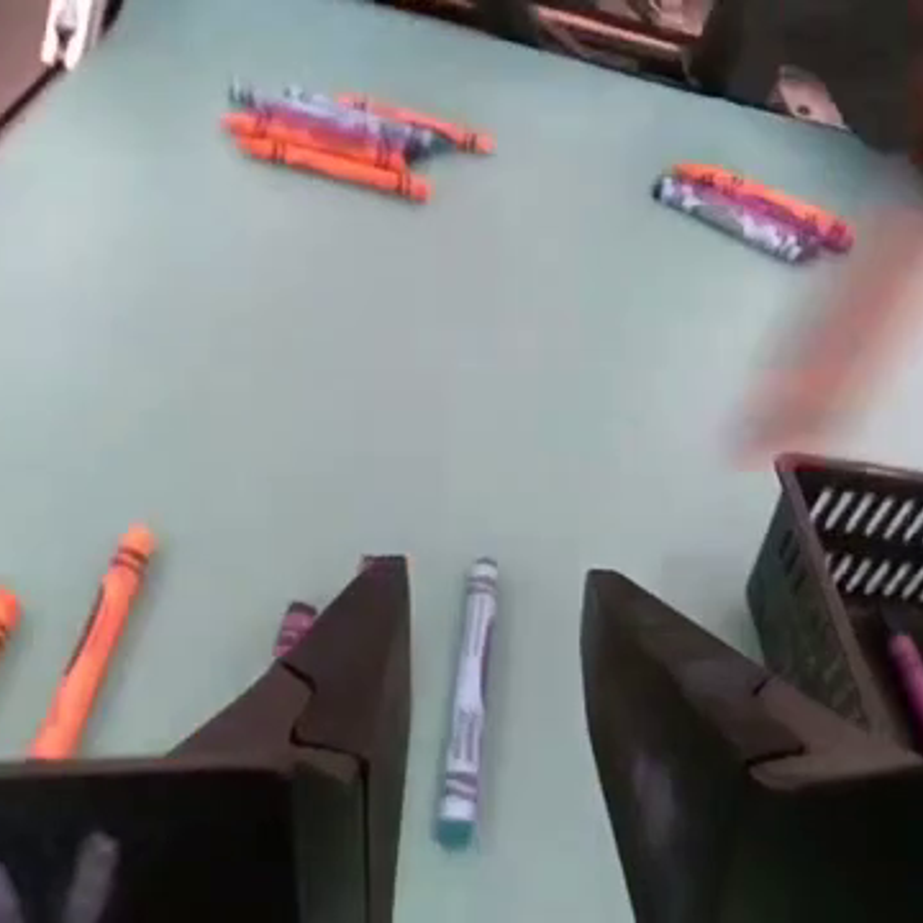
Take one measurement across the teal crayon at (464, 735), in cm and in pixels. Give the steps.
Actual size ≈ 8.3 cm
Edge pixels: (455, 848), (479, 559)
Size in the image = √((479 - 455)² + (848 - 559)²) = 290 px
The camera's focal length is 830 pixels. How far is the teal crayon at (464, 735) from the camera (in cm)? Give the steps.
Depth = focal length × actual size / size in the image = 830 × 8.3 / 290 = 23.8 cm
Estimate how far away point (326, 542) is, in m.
0.253
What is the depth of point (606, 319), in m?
0.358
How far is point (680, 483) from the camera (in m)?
0.301
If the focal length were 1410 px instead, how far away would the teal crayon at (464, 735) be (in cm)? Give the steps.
Depth = focal length × actual size / size in the image = 1410 × 8.3 / 290 = 40.4 cm
